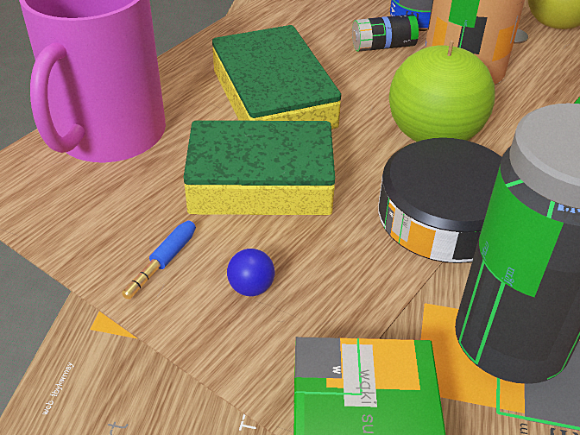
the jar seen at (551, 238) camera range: 0.30 m
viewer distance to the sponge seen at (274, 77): 0.52 m
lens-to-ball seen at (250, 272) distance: 0.39 m
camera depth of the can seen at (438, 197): 0.42 m
